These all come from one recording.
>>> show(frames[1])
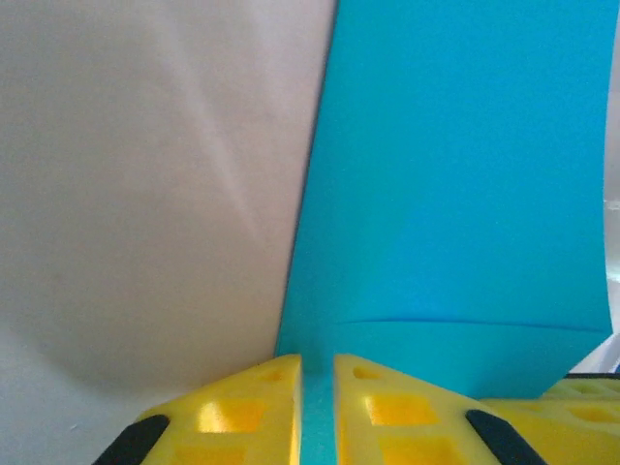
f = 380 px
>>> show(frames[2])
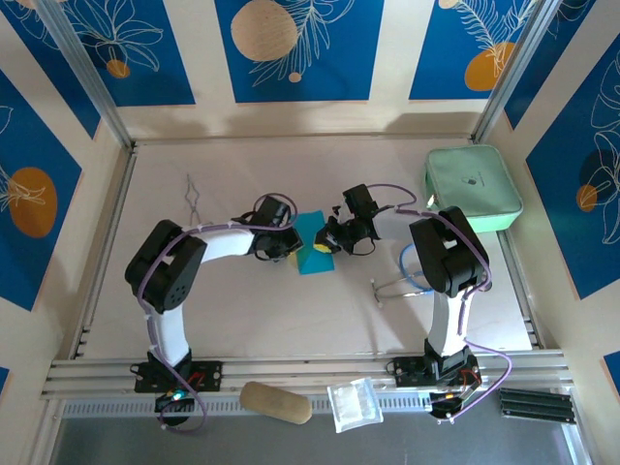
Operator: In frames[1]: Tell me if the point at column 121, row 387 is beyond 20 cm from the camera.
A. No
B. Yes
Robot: A. No
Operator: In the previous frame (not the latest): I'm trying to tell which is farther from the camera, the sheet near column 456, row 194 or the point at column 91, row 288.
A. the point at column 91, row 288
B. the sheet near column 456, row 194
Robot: B. the sheet near column 456, row 194
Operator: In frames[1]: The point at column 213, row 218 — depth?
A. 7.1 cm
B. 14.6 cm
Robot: A. 7.1 cm
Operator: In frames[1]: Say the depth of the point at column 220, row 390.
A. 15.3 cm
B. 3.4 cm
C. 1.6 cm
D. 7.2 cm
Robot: D. 7.2 cm
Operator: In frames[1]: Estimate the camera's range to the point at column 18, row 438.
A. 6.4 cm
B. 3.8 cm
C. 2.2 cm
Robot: A. 6.4 cm
